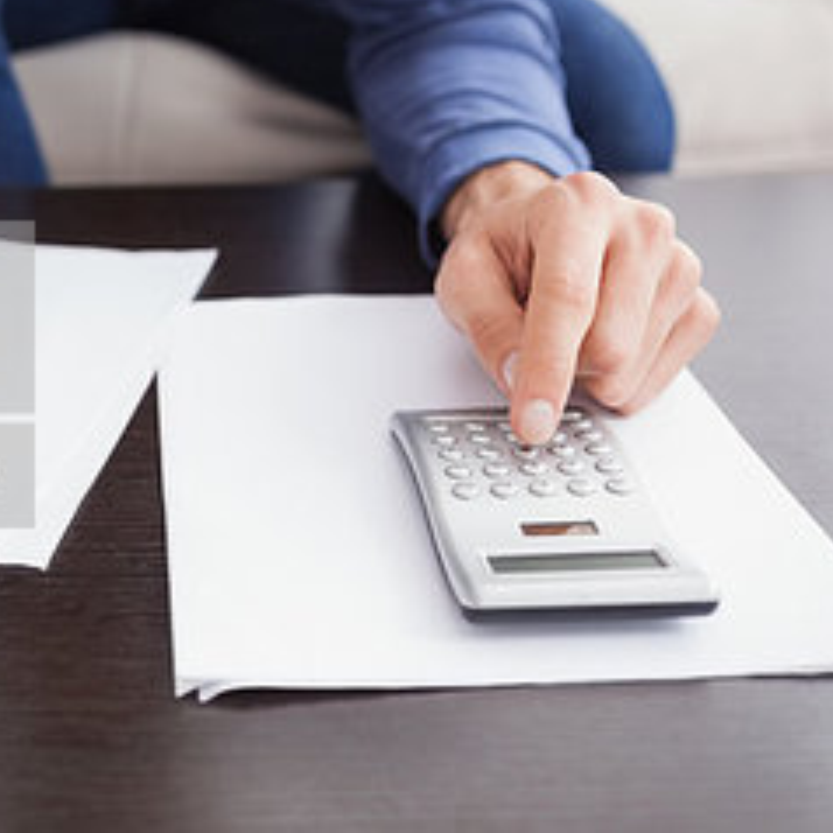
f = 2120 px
The real-world distance between the calculator at [544, 519] and pixel [348, 407] is approximately 11.7 cm.
The camera sees the white paper sheet at [369, 551] at a depth of 63.9 cm.
Relative to the camera, the calculator sits at a depth of 62.5 cm.
Along the camera's viewing axis, pixel [348, 645] is 59.6 cm out.
Along the camera's viewing axis, pixel [89, 628] is 61.4 cm out.
The white paper sheet at [369, 551] and pixel [348, 645] are 4.9 cm apart.
